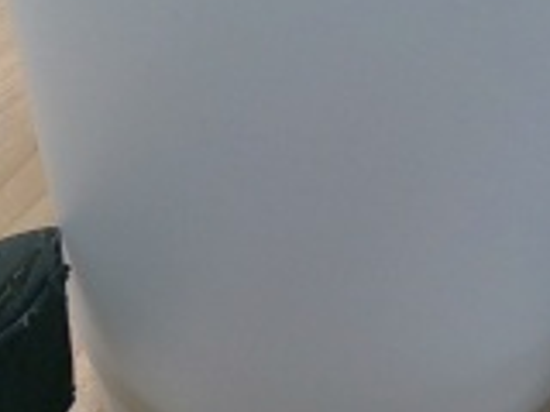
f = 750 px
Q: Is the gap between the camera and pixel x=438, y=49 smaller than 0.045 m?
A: no
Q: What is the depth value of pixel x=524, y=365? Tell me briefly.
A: The camera is 0.084 m from pixel x=524, y=365.
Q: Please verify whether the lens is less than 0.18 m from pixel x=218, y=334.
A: yes
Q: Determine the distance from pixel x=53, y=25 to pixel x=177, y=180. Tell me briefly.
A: 0.018 m or so.
